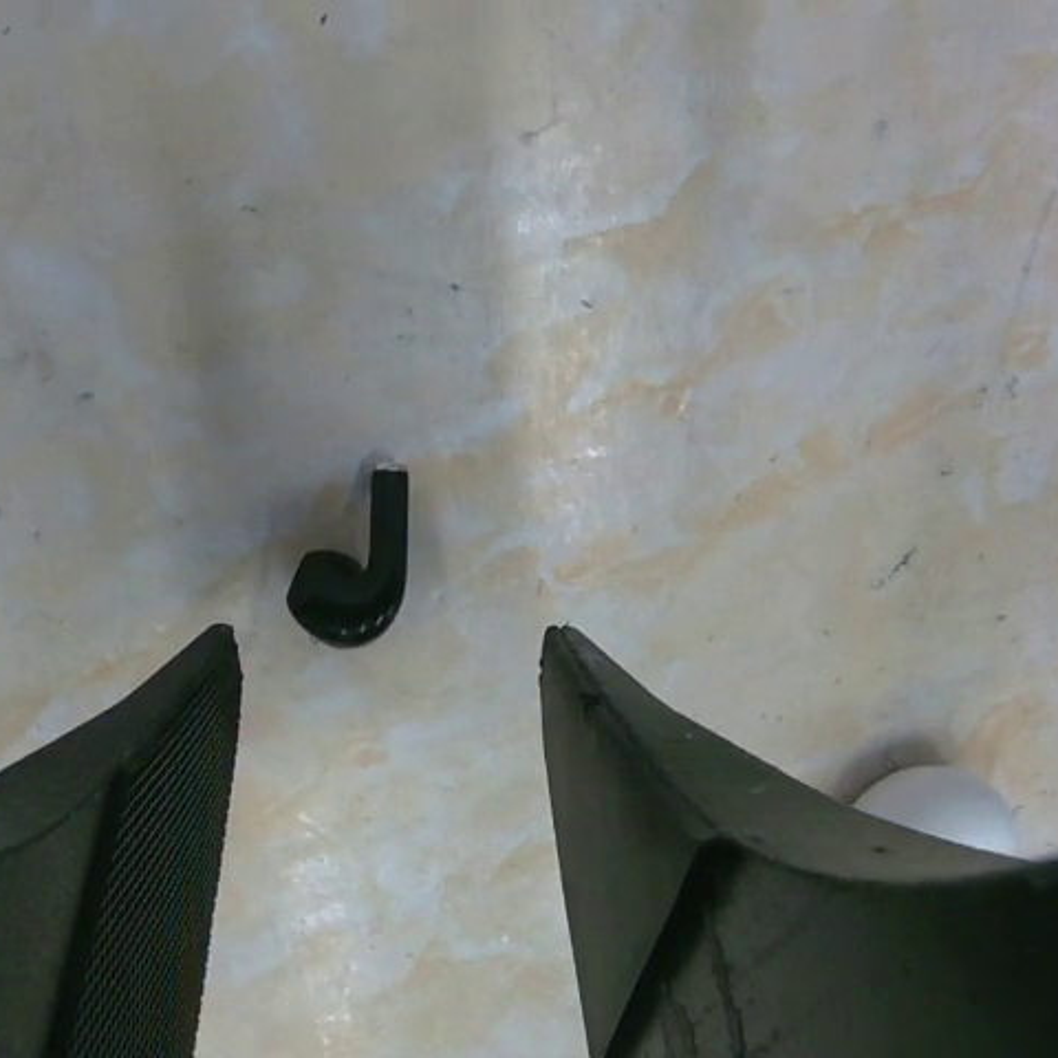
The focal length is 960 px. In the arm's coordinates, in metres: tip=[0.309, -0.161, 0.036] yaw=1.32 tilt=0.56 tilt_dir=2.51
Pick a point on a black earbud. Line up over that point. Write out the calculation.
Black earbud: at (340, 596)
Where the gripper would land: (370, 609)
Error right in the picture ≈ -0.006 m
Error up in the picture ≈ 0.003 m
Picture right, in the arm's axes = (cos(yaw), sin(yaw)) = (cos(1.32), sin(1.32)) = (0.248, 0.969)
Picture up, in the arm's axes = (-sin(yaw), cos(yaw)) = (-0.969, 0.248)
Move = error right * picture right + error up * picture up = -0.006 * (0.248, 0.969) + 0.003 * (-0.969, 0.248) = (-0.004, -0.005) m
New position = tip + move = (0.309, -0.161) + (-0.004, -0.005) = (0.305, -0.166) m
Length of the move = sqrt((-0.004)^2 + (-0.005)^2) = 0.006 m
Already lined up (within 0.02 m)? 0.006 < 0.02, so yes
